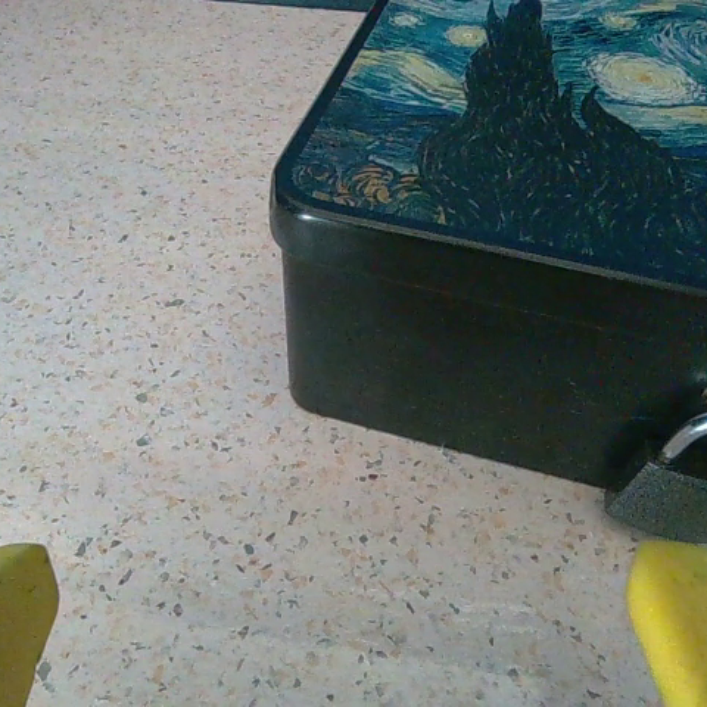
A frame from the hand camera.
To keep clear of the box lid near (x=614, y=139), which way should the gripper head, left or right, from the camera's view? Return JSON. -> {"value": "left"}
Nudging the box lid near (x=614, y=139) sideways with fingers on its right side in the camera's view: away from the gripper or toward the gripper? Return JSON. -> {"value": "toward the gripper"}
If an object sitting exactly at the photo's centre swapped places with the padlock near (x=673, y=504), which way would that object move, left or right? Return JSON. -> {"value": "right"}
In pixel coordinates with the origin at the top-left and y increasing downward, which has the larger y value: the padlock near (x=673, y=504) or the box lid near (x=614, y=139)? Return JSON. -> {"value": "the padlock"}
